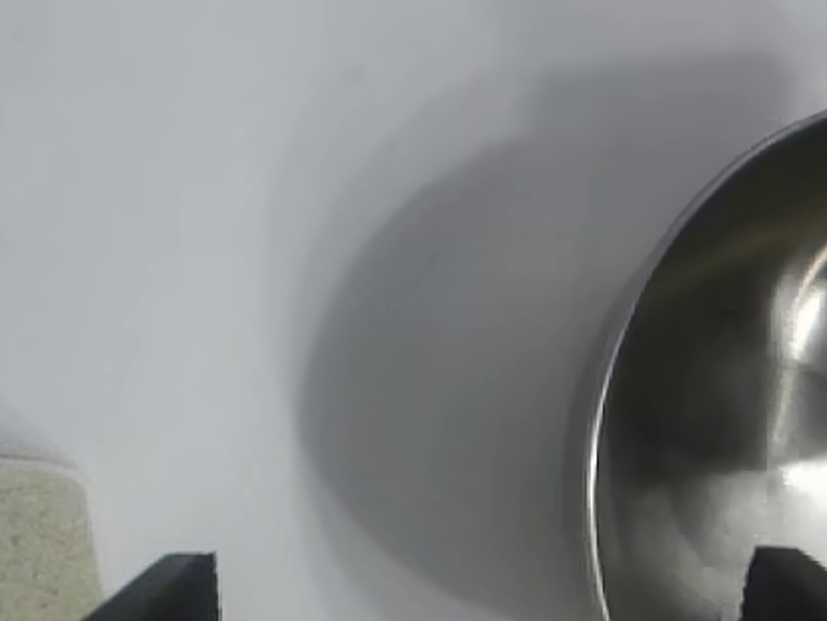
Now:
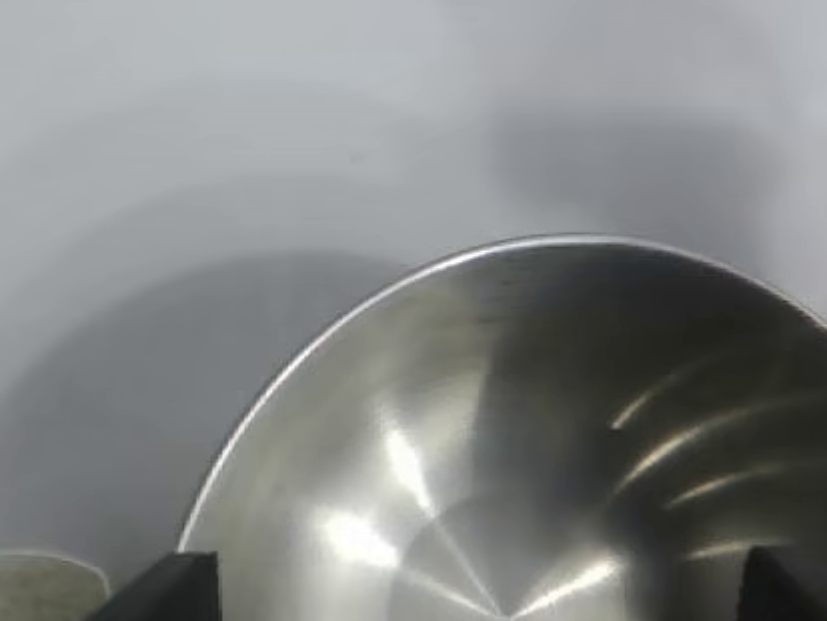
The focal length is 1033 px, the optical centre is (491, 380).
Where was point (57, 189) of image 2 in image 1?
[37, 93]
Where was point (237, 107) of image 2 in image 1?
[226, 14]
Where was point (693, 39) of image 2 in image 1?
out of view
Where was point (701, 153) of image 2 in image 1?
[705, 81]
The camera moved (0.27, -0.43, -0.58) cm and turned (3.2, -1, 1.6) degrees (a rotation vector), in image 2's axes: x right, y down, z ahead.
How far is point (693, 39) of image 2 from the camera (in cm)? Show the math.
In image 1: out of view, so can't triangulate
Depth ≈ 37.6 cm
